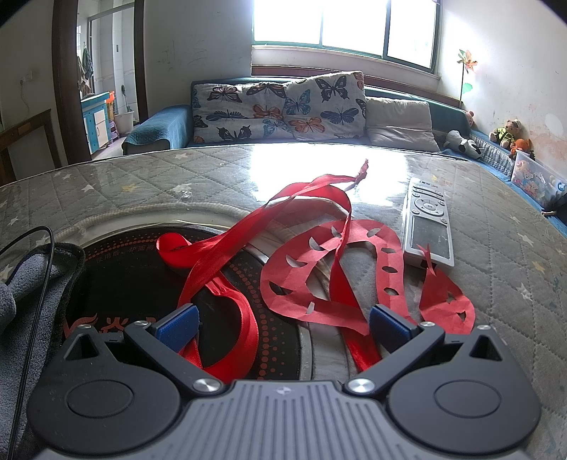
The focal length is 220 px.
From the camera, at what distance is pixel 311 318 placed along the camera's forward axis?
0.14 m

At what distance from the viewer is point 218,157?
15.05 inches

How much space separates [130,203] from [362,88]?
1.22 metres

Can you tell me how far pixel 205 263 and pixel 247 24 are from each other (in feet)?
4.32

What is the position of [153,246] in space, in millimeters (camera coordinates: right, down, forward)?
(-115, 29, 192)

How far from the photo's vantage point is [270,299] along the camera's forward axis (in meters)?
0.15

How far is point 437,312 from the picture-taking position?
135mm

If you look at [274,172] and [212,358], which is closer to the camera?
[212,358]

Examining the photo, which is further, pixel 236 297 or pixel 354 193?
pixel 354 193

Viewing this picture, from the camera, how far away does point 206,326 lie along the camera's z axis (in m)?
0.13

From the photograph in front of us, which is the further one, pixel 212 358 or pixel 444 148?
pixel 444 148

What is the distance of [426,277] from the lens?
16.2cm

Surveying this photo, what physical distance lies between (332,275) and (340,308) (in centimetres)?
3.0

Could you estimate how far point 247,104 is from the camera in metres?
1.02

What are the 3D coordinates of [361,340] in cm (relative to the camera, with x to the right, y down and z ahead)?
(5.5, 7.9, 12.2)

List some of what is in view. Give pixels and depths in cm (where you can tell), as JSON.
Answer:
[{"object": "grey cloth", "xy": [32, 283]}, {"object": "red satin ribbon", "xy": [227, 248], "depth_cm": 18.2}, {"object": "round black cooktop", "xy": [124, 276], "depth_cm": 16.1}, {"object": "grey remote control", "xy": [429, 223], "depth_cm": 21.3}]

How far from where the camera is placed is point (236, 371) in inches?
4.07

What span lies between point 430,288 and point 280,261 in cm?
13.2
